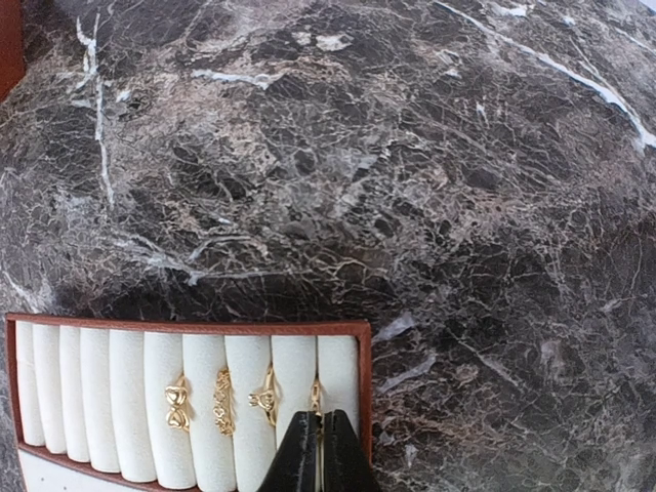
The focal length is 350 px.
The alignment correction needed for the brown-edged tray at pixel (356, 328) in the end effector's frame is 1.1 centimetres right and 2.3 centimetres up.
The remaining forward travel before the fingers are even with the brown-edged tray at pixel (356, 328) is 1.8 centimetres.
